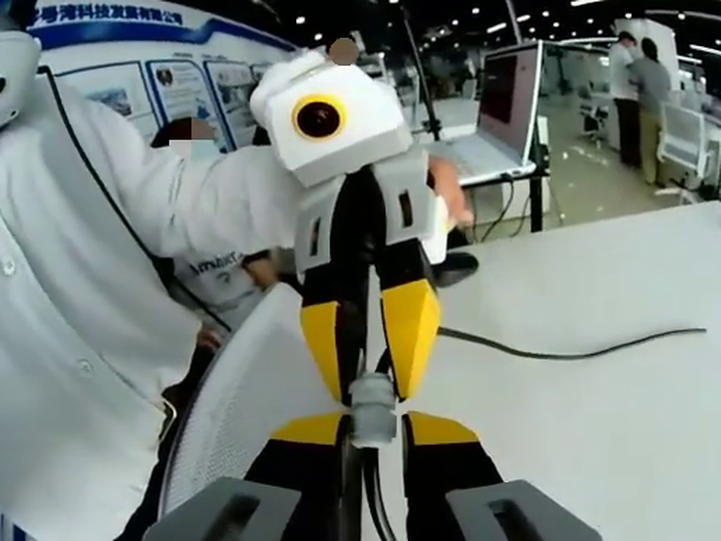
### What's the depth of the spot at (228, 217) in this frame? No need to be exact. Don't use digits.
Twenty-nine centimetres

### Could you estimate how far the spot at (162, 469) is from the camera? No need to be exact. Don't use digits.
Sixteen centimetres

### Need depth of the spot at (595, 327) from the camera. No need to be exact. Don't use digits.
Thirty-two centimetres

